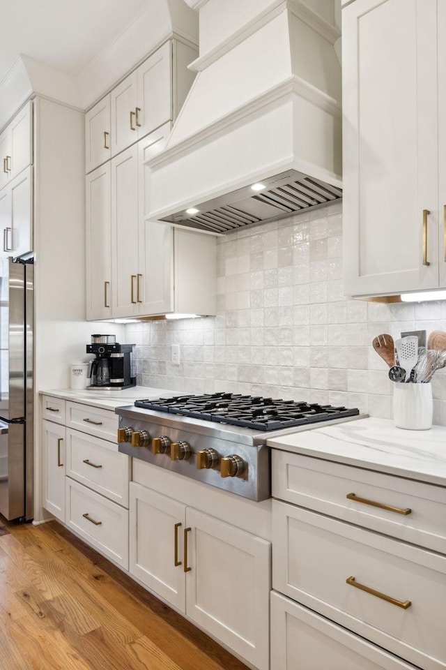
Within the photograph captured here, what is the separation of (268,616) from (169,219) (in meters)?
1.73

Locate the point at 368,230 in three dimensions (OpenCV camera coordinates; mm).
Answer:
(504, -360, 1562)

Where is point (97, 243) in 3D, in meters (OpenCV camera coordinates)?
(-0.88, -0.63, 3.15)

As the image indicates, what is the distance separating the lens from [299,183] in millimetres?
1788

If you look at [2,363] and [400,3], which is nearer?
[400,3]

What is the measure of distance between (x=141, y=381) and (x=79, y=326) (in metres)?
0.61

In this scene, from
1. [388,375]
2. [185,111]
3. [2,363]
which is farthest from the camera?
[2,363]

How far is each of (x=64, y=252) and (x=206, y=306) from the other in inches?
50.7

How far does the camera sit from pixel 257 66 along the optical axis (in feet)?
5.98

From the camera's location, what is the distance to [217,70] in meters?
2.03

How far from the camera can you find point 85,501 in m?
2.55

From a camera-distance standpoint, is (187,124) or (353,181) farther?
(187,124)

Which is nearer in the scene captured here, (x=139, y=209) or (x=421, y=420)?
(x=421, y=420)

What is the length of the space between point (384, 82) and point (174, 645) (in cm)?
223

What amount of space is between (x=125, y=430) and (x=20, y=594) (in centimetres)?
98

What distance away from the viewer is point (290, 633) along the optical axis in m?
1.38

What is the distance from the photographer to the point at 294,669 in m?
1.36

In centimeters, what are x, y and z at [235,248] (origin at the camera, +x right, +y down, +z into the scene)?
(7, -48, 251)

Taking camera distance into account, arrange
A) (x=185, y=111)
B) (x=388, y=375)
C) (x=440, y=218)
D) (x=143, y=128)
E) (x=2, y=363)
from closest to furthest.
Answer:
(x=440, y=218) → (x=388, y=375) → (x=185, y=111) → (x=143, y=128) → (x=2, y=363)

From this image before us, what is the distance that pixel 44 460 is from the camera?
3.05 metres

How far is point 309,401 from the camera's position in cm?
213

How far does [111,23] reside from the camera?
2643 mm

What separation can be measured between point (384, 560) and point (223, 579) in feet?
2.28
